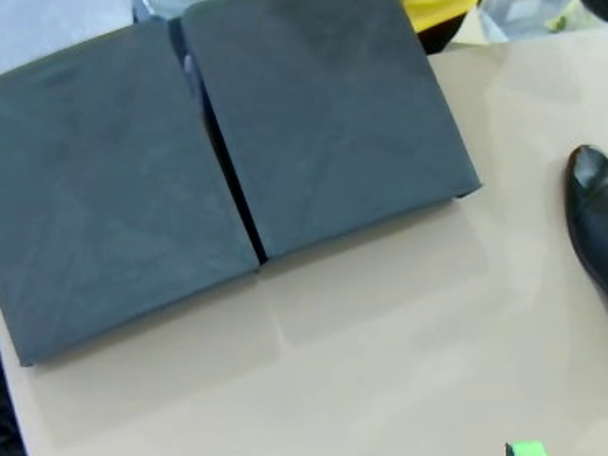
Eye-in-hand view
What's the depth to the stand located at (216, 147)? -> 519 mm
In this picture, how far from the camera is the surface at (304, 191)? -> 512 mm
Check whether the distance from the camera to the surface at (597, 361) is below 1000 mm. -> yes
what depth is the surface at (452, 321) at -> 544 mm
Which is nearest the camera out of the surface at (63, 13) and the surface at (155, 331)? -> the surface at (155, 331)
